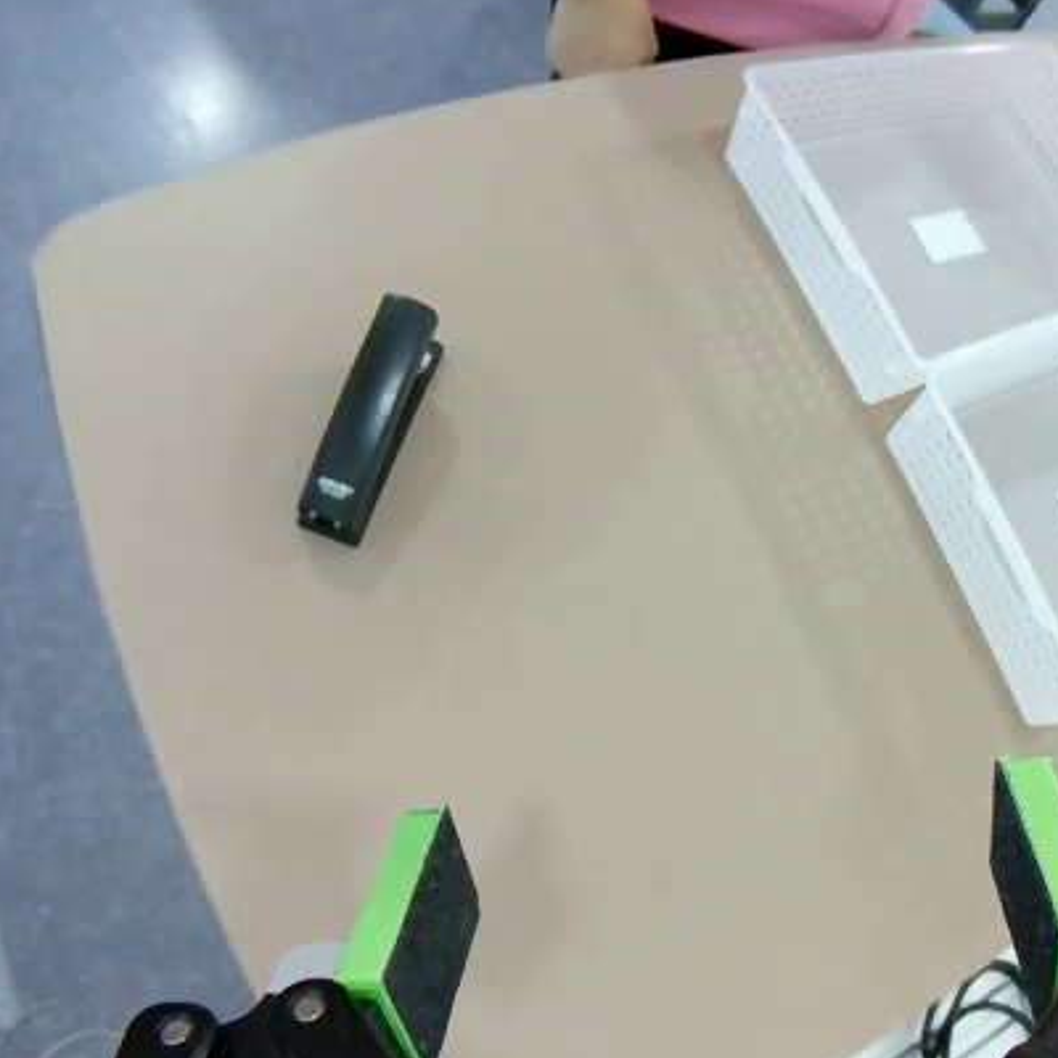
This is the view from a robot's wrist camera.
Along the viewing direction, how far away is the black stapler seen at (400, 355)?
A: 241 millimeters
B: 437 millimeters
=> B
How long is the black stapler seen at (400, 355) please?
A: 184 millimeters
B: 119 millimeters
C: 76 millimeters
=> B
